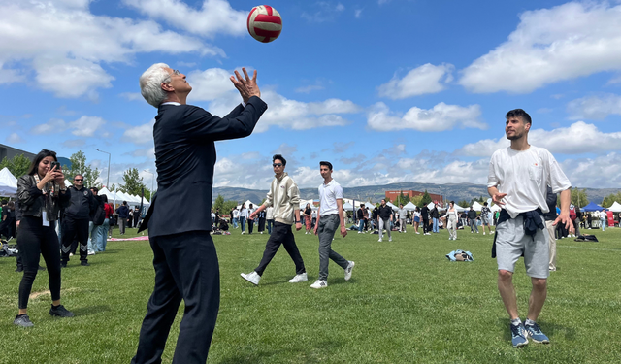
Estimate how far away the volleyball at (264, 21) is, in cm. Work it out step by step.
Edge pixels: (264, 4), (264, 42)
Real size ≈ 32.1 cm
Apparent size = 42 - 4 = 38 px
Focal length ≈ 440 px
Depth = focal length * real size / apparent size = 440 * 32.1 / 38 = 371.7 cm
